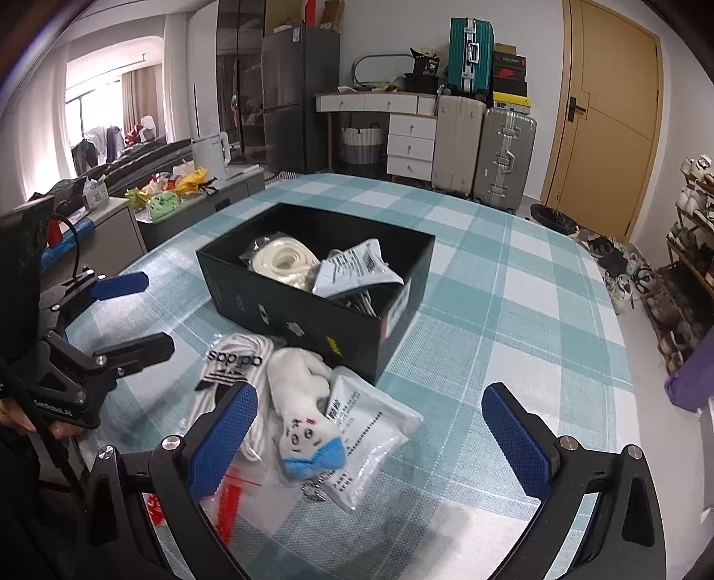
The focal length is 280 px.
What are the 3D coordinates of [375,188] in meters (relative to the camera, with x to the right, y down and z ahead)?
(0.010, -0.254, 0.539)

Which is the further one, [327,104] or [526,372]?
[327,104]

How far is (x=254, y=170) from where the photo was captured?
3.363ft

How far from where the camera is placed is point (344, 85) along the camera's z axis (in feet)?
6.084

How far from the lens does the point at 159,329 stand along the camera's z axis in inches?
8.86

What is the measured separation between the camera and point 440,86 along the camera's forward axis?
134.2cm

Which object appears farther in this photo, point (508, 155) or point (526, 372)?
point (508, 155)

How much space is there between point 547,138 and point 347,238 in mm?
2219

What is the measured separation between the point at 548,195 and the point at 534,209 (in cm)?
112.8

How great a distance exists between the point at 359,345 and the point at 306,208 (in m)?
0.170

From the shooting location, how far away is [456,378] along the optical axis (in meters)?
0.206

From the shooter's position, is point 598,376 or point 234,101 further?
point 234,101

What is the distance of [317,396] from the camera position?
0.510 feet

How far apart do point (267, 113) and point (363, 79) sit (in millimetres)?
895

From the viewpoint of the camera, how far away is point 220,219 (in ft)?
1.373

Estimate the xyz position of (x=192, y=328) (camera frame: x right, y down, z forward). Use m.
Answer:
(-0.177, 0.019, 0.230)

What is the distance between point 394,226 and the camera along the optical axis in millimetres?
235

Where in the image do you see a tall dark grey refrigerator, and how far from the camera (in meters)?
(300, 96), 1.665 meters
